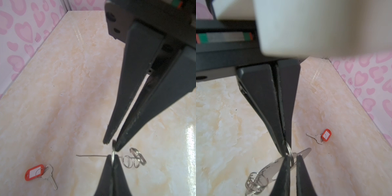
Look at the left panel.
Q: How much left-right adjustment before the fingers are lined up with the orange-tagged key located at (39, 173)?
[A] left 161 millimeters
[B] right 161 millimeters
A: [A] left 161 millimeters
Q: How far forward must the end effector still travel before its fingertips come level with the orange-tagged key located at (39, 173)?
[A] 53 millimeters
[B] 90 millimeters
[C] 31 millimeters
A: [B] 90 millimeters
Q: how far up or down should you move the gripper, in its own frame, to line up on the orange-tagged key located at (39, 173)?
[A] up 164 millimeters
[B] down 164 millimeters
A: [B] down 164 millimeters
